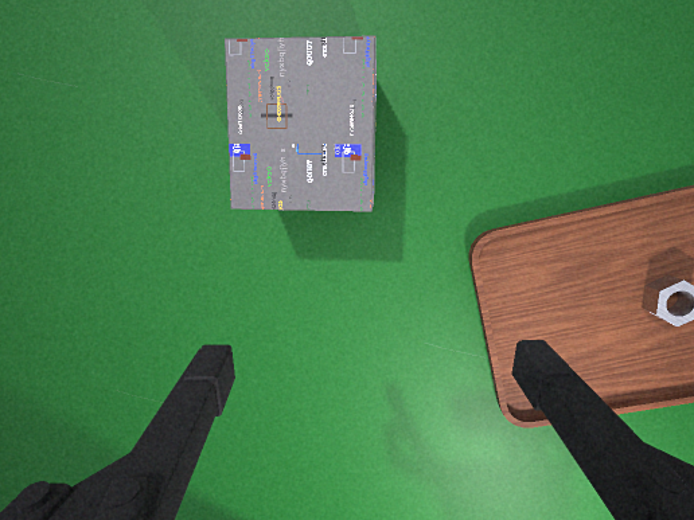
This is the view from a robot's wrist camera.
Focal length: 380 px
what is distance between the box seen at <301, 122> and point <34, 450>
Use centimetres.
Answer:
43.5 centimetres
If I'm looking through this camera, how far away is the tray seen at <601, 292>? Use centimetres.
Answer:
31.2 centimetres
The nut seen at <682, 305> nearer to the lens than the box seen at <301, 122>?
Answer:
no
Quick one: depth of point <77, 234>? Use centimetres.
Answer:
34.3 centimetres
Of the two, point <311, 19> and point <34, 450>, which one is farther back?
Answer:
point <34, 450>
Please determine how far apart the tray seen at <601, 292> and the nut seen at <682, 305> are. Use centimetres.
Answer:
5.8 centimetres
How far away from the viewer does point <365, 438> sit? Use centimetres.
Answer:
36.3 centimetres
